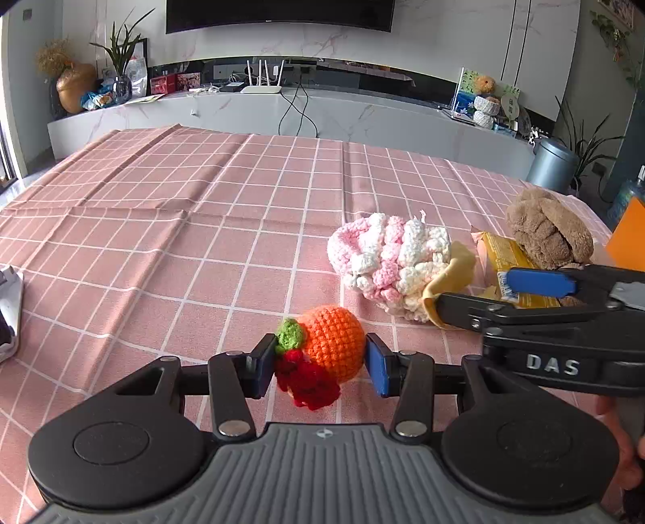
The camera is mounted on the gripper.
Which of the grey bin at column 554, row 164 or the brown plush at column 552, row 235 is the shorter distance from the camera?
The brown plush.
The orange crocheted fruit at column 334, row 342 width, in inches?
1.4 in.
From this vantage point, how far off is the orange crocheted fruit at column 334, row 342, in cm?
12.9 cm.
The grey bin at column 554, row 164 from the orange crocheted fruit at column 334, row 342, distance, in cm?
159.4 cm.
